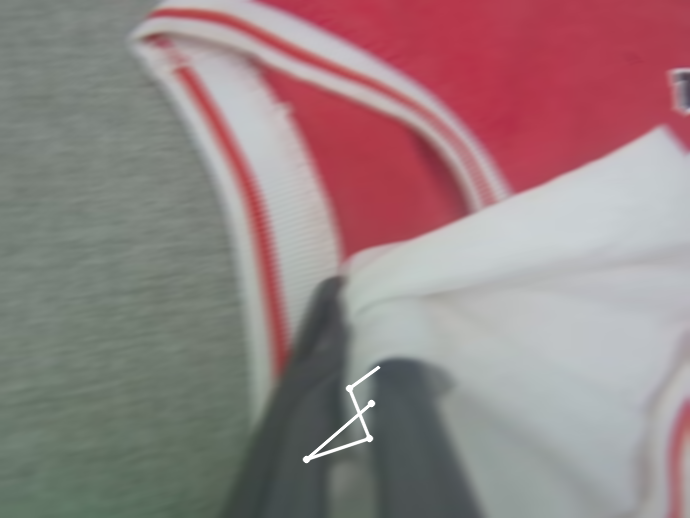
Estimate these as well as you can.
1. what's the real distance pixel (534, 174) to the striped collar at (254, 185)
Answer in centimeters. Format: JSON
{"answer_cm": 7.7}
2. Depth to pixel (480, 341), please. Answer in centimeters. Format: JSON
{"answer_cm": 10.4}
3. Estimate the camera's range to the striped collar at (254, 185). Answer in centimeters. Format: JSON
{"answer_cm": 10.7}
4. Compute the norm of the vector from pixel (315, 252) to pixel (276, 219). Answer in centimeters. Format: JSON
{"answer_cm": 1.1}
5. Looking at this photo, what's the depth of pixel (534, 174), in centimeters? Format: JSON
{"answer_cm": 13.0}
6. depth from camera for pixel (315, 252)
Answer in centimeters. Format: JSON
{"answer_cm": 10.5}
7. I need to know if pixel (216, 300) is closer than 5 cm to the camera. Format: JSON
{"answer": false}
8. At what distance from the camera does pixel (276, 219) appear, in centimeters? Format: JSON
{"answer_cm": 10.6}
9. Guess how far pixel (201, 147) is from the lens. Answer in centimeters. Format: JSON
{"answer_cm": 10.9}
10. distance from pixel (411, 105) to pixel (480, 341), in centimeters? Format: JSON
{"answer_cm": 6.3}
